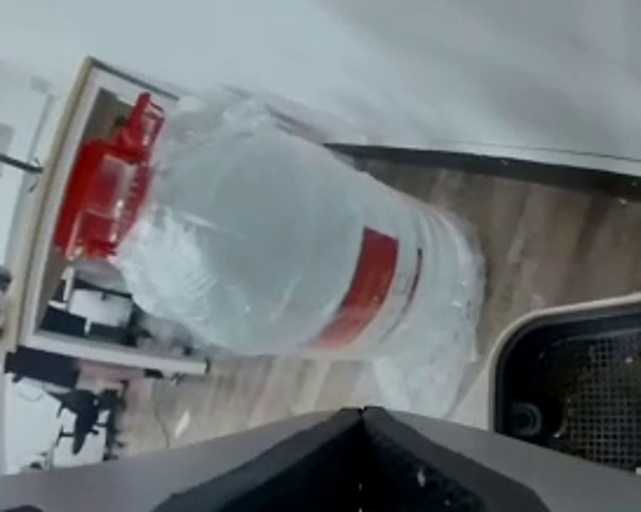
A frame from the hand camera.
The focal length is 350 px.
Operator: How far apart are pixel <287, 294> and pixel <301, 212> in real space, point to point?
Robot: 8.3 centimeters
Operator: How far apart are pixel <104, 299> and pixel <632, 327> in real space, point to point?
Robot: 351.9 centimeters
Operator: How far apart are pixel <254, 414> and pixel <562, 374> in real space, point to point?
Robot: 95.9 centimeters
